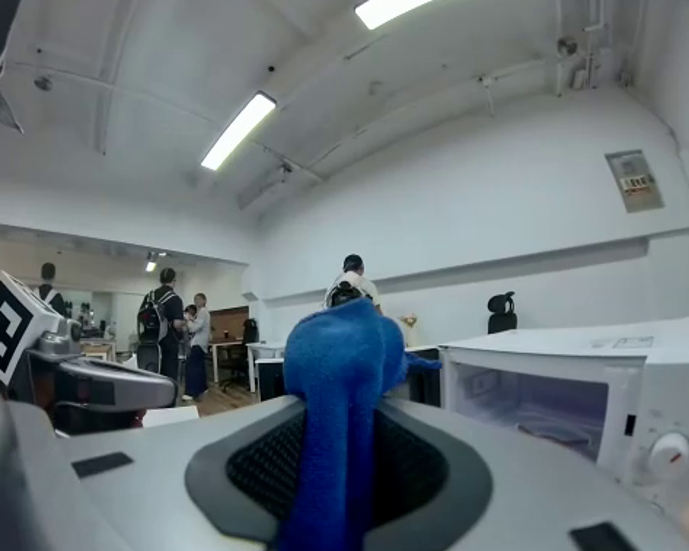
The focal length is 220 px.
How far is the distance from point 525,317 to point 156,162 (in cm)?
478.7

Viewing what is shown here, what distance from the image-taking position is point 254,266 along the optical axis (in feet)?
12.54

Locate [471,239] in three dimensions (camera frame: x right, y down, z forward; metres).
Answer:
(1.120, -0.326, 1.788)

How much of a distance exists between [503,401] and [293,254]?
10.300 ft

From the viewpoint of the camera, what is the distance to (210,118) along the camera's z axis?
1.97 m

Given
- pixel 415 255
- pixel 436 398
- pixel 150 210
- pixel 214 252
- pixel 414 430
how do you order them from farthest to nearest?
pixel 214 252 > pixel 150 210 > pixel 415 255 > pixel 436 398 > pixel 414 430

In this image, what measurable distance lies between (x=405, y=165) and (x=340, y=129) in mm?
893

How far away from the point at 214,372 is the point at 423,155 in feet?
15.12

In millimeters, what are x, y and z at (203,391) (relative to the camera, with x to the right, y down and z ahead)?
(-2120, 1713, 2682)

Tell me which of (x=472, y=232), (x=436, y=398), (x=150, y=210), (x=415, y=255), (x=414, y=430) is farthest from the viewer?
(x=150, y=210)

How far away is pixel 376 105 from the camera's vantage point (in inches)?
81.28

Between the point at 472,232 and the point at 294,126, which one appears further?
the point at 294,126

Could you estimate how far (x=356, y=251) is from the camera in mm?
2567

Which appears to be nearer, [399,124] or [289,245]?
[399,124]

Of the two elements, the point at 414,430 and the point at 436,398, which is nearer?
the point at 414,430

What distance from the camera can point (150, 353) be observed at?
6.947ft

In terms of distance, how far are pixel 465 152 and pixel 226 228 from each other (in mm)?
3625

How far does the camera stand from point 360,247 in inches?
99.70

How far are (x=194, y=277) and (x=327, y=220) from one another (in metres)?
4.08

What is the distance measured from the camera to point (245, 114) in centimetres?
162.0

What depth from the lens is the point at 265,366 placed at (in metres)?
0.36

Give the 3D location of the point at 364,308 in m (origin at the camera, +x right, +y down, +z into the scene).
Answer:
(0.011, 0.018, 0.116)

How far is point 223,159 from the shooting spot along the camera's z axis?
2.13 metres
